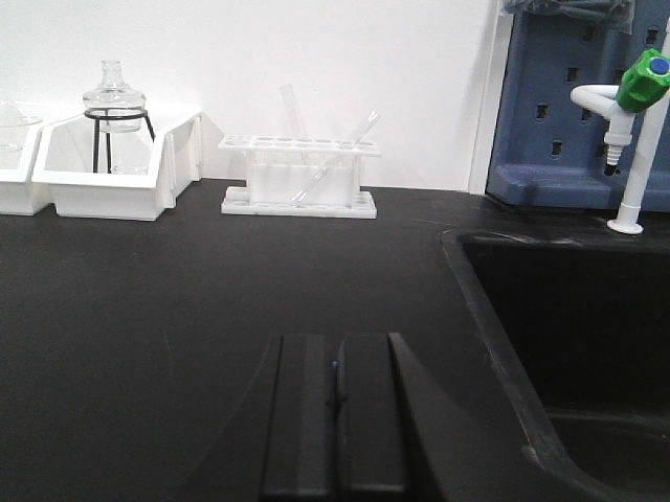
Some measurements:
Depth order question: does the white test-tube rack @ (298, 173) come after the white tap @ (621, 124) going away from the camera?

yep

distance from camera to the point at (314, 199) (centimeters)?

74.3cm

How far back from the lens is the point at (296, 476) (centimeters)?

7.3cm

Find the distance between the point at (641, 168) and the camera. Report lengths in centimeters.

69.2cm

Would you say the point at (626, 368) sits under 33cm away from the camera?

nope

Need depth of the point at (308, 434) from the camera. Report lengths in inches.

3.2in

